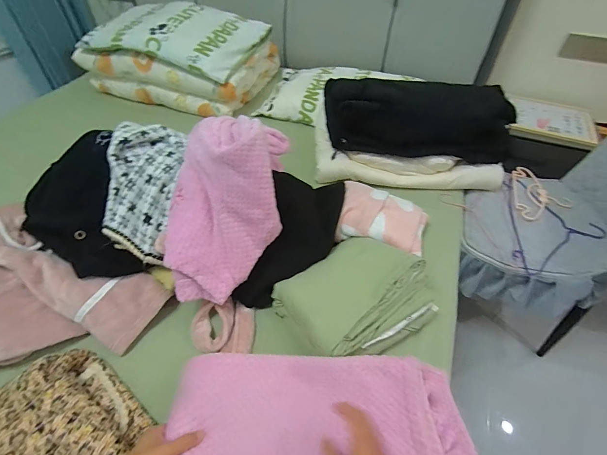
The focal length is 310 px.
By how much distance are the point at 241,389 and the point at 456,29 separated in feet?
4.72

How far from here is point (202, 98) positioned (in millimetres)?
1208

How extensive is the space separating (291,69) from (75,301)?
4.202 ft

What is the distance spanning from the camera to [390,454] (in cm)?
45.5

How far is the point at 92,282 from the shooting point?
2.097 feet

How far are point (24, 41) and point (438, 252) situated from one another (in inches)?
98.62

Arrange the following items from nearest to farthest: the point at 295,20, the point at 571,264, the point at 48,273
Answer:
the point at 48,273
the point at 571,264
the point at 295,20

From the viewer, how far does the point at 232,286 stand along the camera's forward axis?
0.62 m

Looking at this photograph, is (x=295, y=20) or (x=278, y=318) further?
(x=295, y=20)

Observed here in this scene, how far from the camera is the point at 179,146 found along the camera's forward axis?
2.444ft

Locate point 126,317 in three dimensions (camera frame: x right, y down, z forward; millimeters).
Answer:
(-347, 178, 621)

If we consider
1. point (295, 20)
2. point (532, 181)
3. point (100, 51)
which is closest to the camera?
point (532, 181)

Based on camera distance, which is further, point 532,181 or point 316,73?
point 316,73

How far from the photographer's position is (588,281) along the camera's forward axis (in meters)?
0.75

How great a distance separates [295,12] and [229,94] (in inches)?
22.22

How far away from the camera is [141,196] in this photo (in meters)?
0.67

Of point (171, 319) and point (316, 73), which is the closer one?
point (171, 319)

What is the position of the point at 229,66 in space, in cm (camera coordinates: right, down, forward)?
(-26.8, -58.8, 114.2)

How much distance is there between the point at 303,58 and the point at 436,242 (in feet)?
3.70

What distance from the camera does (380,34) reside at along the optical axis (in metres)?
1.31

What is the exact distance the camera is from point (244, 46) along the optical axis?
1.20m

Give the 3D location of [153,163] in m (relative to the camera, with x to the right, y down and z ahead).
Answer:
(-0.335, -0.143, 0.704)

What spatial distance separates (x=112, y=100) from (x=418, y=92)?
1.33m
